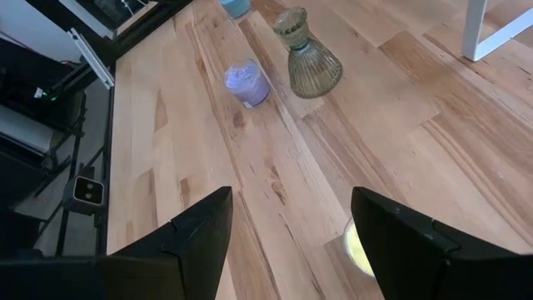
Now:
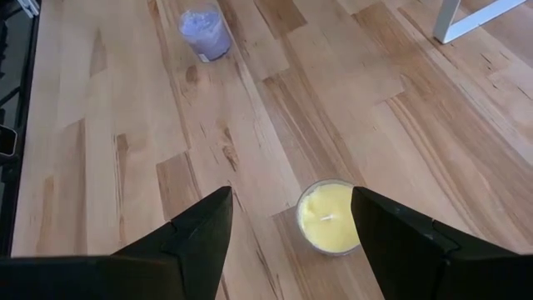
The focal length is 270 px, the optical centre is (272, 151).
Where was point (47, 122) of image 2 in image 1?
[124, 174]
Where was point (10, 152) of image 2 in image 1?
[99, 201]
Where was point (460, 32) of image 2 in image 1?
[492, 47]
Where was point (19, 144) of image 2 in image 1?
[106, 195]
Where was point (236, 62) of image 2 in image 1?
[276, 105]
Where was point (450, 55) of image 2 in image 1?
[483, 72]
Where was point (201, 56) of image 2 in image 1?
[245, 103]
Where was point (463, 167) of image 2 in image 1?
[515, 184]
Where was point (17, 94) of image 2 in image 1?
[101, 153]
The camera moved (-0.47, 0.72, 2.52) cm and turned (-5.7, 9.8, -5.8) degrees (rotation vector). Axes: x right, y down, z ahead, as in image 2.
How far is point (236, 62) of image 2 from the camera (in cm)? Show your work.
Same point in image 1: (276, 105)
Lens distortion: small
With the camera's turn undone = (276, 105) rotated by (5.7, -9.8, 5.8) degrees = (235, 74)
Disparity in y = 74 − 62 = 12 px
Pixels from centre = 74 − 151 = -77 px
Depth = (focal length × move down − pixels from centre × move ahead) ÷ disparity = (270 × 0.72 − (-77) × 2.52) ÷ 12 = (194.4 − (-194.04)) ÷ 12 = 388.44 ÷ 12 = 32.4 cm
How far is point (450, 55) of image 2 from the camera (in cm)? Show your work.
Same point in image 1: (483, 72)
Lens distortion: small
With the camera's turn undone = (483, 72) rotated by (5.7, -9.8, 5.8) degrees = (429, 71)
Disparity in x = 429 − 450 = -21 px
Pixels from centre = 429 − 272 = 157 px
Depth = (focal length × move right − pixels from centre × move ahead) ÷ disparity = (270 × (-0.47) − 157 × 2.52) ÷ (-21) = (-126.9 − 395.64) ÷ (-21) = -522.54 ÷ (-21) = 24.9 cm
